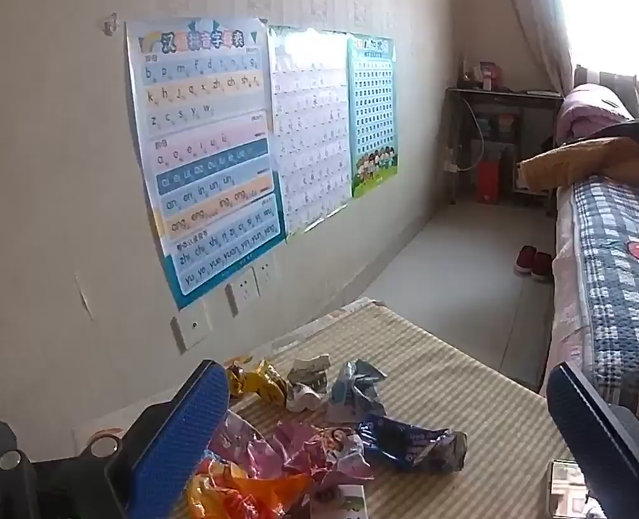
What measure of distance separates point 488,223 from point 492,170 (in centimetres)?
41.9

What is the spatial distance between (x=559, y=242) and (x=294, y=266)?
29.98 inches

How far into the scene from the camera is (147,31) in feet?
1.948

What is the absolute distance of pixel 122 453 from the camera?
0.071 metres

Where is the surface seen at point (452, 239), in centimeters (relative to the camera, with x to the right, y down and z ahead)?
(67.1, -10.3, 190.5)

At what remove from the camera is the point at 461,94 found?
2.150m

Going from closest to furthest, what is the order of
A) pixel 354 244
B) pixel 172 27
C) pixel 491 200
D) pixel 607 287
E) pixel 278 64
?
pixel 607 287
pixel 172 27
pixel 278 64
pixel 354 244
pixel 491 200

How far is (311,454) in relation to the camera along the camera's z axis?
309mm

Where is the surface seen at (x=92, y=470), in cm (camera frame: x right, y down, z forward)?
(-4.9, 4.3, 6.3)

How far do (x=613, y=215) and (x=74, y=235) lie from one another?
3.879 feet

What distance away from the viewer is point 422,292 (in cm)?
150.8

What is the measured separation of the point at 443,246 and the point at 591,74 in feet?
5.134

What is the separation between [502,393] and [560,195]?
120.4 centimetres

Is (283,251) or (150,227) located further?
(283,251)

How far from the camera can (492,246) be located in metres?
1.790

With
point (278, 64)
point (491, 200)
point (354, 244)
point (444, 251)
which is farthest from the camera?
point (491, 200)

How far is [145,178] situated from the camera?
686mm

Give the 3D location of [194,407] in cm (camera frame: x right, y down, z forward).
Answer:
(-3.5, 3.9, 9.6)

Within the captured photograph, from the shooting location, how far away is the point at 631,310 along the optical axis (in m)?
0.452

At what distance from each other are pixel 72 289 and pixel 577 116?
2.151 metres

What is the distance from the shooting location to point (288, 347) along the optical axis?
57.8cm

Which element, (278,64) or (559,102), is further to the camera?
(559,102)

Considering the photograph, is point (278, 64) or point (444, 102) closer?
point (278, 64)
